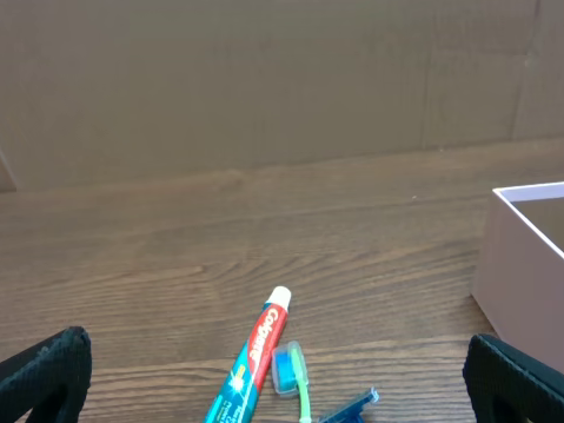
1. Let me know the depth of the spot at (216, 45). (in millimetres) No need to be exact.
518 mm
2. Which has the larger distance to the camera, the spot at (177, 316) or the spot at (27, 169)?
the spot at (27, 169)
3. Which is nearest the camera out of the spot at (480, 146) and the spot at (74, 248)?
the spot at (74, 248)
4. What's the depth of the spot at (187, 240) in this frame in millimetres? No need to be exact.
448 mm
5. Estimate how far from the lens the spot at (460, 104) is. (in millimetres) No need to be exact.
576 mm
